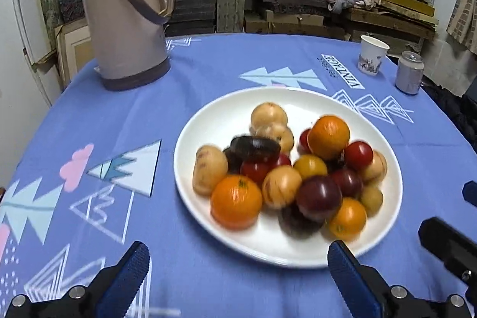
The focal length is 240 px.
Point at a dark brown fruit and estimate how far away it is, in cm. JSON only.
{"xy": [319, 198], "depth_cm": 17.4}
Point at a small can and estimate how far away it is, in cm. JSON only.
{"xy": [409, 75], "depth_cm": 38.5}
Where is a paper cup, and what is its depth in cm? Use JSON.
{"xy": [373, 49], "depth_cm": 41.1}
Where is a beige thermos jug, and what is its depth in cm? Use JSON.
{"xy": [128, 12], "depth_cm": 30.0}
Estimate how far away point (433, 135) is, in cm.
32.8
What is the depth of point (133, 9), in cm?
30.0
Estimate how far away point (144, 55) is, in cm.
38.3
